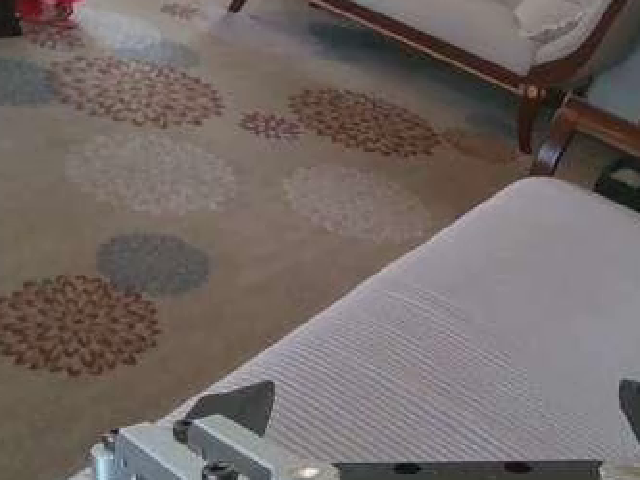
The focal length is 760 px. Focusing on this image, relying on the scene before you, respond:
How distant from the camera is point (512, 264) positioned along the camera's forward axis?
1.159 metres

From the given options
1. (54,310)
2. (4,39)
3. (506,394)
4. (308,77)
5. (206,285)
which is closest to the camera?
(506,394)

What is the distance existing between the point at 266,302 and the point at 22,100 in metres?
1.102

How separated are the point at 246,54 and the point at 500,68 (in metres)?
1.028

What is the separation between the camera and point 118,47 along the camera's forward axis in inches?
112.89

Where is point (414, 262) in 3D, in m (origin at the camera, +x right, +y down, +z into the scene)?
(0.141, 0.033, 1.111)

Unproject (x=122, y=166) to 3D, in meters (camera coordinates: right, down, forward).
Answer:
(-0.524, -0.199, 2.104)

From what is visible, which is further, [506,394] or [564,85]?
[564,85]

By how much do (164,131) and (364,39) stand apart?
5.509ft

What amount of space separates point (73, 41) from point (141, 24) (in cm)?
39.7

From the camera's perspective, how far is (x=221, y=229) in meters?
1.935

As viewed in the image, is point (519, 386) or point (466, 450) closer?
point (466, 450)

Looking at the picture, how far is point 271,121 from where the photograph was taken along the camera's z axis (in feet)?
8.506

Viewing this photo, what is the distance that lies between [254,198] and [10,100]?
79.6cm

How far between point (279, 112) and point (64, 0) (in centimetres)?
93.4

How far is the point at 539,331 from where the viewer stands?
101.0cm

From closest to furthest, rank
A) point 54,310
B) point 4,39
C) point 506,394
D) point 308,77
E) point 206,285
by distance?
point 506,394, point 54,310, point 206,285, point 4,39, point 308,77

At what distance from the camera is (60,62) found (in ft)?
8.593

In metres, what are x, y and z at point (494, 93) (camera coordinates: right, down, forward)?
(0.820, -0.686, 3.463)

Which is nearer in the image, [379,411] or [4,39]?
[379,411]

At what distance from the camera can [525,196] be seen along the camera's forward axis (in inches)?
55.23

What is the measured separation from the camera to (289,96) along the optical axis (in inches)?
111.27

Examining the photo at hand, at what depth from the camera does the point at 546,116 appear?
308.5cm
